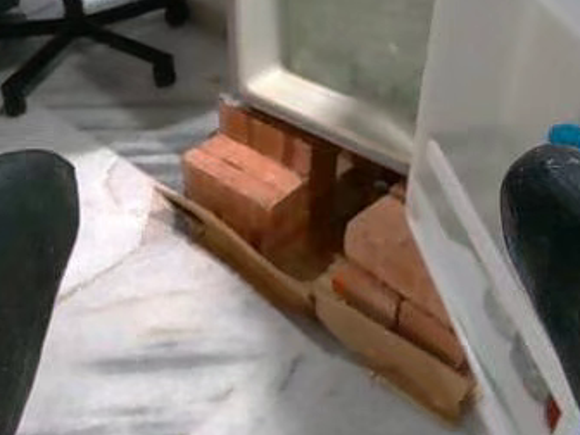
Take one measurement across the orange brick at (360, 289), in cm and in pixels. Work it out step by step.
True span ≈ 10.7 cm
Edge pixels: (333, 271), (398, 314)
Span in pixels = √((398 − 333)² + (314 − 271)²) = 78 px
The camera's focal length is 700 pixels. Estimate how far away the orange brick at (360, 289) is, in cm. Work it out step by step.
Distance from the camera = focal length × true span ÷ span in pixels = 700 × 10.7 ÷ 78 = 96.0 cm
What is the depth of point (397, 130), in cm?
100.7
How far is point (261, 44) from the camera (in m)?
1.103
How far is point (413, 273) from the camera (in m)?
0.893
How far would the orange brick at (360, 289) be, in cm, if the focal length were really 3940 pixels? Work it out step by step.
Distance from the camera = focal length × true span ÷ span in pixels = 3940 × 10.7 ÷ 78 = 540.5 cm
